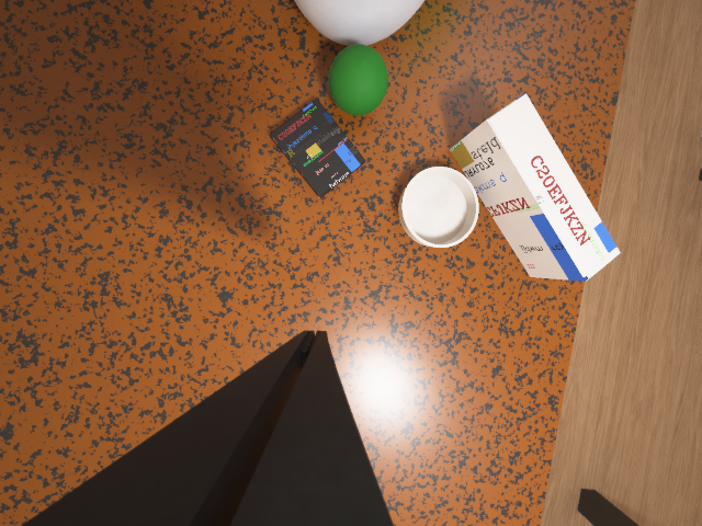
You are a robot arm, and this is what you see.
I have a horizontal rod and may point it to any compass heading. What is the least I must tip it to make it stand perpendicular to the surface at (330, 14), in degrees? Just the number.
9
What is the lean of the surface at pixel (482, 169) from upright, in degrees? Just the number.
0
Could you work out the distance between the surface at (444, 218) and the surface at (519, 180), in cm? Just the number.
6
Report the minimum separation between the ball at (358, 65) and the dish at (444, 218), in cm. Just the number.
6
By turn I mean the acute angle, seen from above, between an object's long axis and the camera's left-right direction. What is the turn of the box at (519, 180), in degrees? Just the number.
55
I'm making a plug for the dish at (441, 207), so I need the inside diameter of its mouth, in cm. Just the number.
6
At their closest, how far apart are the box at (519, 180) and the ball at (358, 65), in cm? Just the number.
7
